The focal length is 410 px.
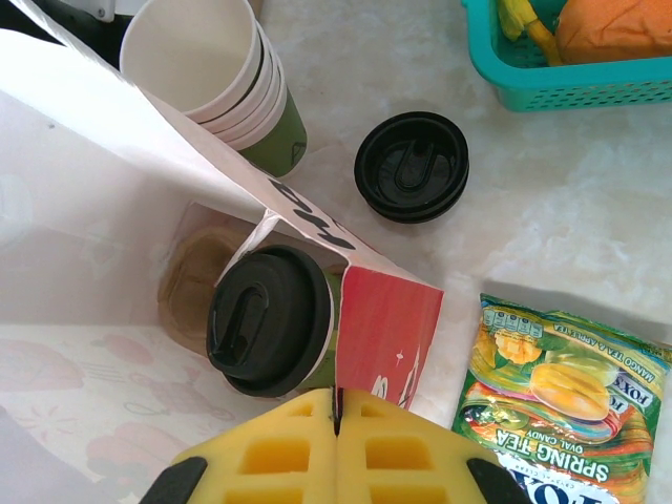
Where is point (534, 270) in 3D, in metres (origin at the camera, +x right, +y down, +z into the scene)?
(0.158, 0.011, 0.326)

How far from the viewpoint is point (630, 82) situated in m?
0.236

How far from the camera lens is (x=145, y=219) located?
0.949ft

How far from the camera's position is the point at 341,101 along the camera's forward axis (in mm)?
384

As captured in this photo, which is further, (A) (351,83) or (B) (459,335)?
(A) (351,83)

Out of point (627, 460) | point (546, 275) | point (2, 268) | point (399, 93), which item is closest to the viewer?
point (2, 268)

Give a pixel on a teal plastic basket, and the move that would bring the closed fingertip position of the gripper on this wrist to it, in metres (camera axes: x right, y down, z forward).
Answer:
(568, 72), offset (0.137, -0.144, 0.148)

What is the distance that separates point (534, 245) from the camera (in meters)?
0.329

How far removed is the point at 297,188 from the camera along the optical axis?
378 millimetres

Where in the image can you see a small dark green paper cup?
[271, 320]

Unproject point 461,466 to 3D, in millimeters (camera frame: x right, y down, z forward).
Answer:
(18, 31, 60)

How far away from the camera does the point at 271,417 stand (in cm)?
7.7

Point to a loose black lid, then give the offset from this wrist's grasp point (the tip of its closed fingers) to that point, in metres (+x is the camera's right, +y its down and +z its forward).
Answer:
[412, 166], offset (0.062, -0.110, 0.248)

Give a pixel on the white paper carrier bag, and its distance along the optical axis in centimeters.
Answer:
[84,210], 23.7 centimeters

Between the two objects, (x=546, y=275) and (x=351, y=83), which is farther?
(x=351, y=83)

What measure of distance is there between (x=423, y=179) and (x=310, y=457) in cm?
29.7

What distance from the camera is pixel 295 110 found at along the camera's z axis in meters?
0.328

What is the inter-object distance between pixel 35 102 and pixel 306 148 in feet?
0.752

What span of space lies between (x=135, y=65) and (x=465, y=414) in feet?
1.065

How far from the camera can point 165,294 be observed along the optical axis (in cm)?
33.5

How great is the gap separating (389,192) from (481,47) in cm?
12.5
